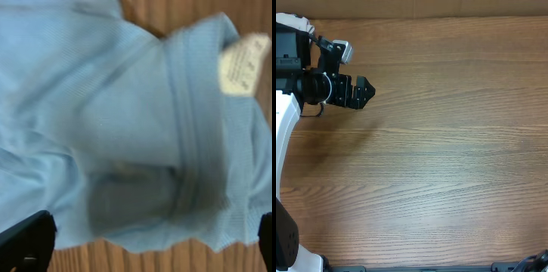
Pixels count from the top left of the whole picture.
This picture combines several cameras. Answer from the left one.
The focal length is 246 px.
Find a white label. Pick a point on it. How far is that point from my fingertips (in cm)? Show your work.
Where the fingertips would meet: at (156, 225), depth: about 9.5 cm
White label: at (242, 64), depth: about 11.3 cm
Ahead = object depth - fingertip depth = 11.3 - 9.5 = 1.8 cm
Right of the fingertips: about 4.0 cm
Down from the fingertips: about -6.7 cm
Straight-line distance = sqrt(ahead^2 + right^2 + down^2) = sqrt(1.8^2 + 4.0^2 + (-6.7)^2) = 8.0 cm
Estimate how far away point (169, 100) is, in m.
0.12
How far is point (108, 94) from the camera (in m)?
0.12
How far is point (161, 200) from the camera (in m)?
0.14
